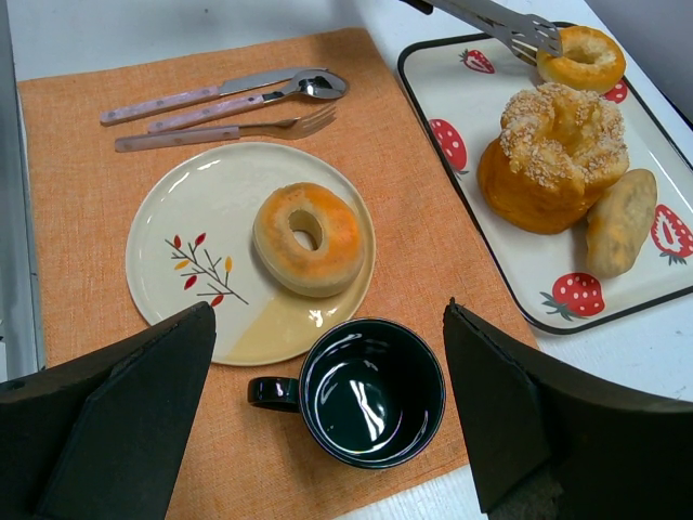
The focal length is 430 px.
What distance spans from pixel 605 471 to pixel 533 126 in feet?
1.18

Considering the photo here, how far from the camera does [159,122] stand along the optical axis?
40.8 cm

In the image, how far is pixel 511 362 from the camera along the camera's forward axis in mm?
94

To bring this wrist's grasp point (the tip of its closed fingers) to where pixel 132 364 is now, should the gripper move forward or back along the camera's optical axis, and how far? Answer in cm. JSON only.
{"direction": "back", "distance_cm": 5.9}

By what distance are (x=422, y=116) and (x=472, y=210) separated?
11.8 cm

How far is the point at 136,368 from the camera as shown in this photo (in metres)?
0.09

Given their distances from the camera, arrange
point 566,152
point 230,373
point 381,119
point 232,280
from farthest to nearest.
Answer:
1. point 381,119
2. point 566,152
3. point 232,280
4. point 230,373

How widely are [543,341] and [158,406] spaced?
0.34 meters

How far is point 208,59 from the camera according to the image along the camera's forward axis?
44.8cm

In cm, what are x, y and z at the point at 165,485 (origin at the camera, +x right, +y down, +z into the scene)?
(-4.7, 5.7, 10.9)

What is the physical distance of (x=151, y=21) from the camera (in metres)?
0.47

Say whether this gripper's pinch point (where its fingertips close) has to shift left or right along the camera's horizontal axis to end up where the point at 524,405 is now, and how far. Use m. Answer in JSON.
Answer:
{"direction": "right", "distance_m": 0.043}

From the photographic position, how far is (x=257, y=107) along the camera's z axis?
427mm

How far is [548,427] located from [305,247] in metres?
0.29

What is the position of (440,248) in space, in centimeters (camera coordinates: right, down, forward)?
(8.3, -1.6, 37.7)

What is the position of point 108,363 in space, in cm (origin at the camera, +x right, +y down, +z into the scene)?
(-5.0, 2.0, 8.8)

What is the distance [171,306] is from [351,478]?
0.619 ft

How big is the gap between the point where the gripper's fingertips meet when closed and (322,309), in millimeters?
195

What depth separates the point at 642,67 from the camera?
0.54 metres

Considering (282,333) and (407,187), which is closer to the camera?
(282,333)

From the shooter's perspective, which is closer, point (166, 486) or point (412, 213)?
point (166, 486)

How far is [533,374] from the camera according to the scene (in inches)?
3.41

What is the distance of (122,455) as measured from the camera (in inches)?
3.44

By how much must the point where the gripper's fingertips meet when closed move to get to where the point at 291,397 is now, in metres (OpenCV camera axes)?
(-0.027, 0.063, 0.110)

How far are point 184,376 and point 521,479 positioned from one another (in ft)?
0.29

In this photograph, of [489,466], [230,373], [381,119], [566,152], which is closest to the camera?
[489,466]

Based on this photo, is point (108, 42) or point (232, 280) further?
point (108, 42)
